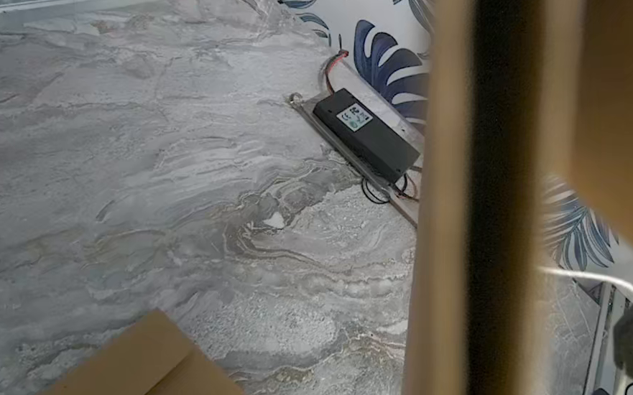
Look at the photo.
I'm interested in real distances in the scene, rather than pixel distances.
The vector from the point at (108, 129) to the point at (348, 385) has a length of 0.320 m.
In camera coordinates, the point at (182, 249) has a depth of 0.482 m.
The camera's distance to the point at (108, 129) comes out to 0.530 m.
